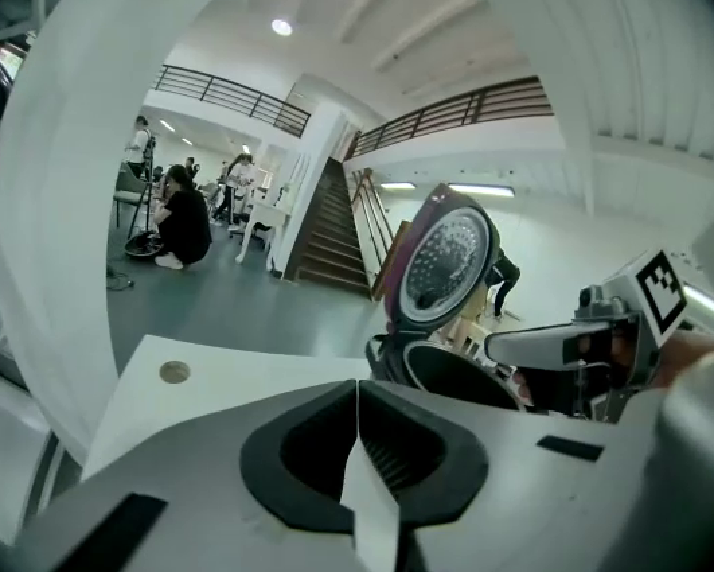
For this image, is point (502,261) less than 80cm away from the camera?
No
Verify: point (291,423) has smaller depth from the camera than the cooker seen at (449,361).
Yes
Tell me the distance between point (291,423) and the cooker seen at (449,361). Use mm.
Approximately 386mm
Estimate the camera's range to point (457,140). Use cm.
Approximately 234.7cm
